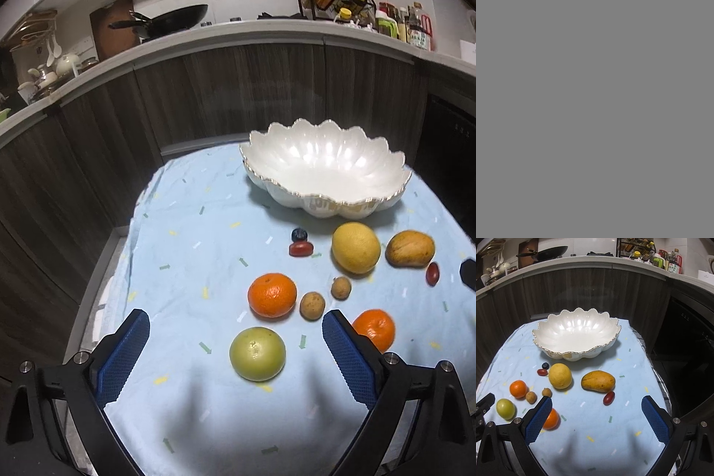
Operator: hey which is further back, the spot at pixel (45, 274) or the green fruit @ (257, 353)
Robot: The spot at pixel (45, 274)
Operator: does the spot at pixel (172, 147) sit closer to the lens than the spot at pixel (179, 320) does
(Y/N)
Robot: N
Operator: What distance is the spot at pixel (151, 80) from the camera at?
Robot: 54.3 cm
Operator: Depth comparison between the spot at pixel (252, 262) and the spot at pixel (321, 91): which is farther?
Robot: The spot at pixel (321, 91)
Operator: Measure the green fruit @ (257, 353) to the spot at pixel (179, 320), straight line.
Robot: 10.3 cm
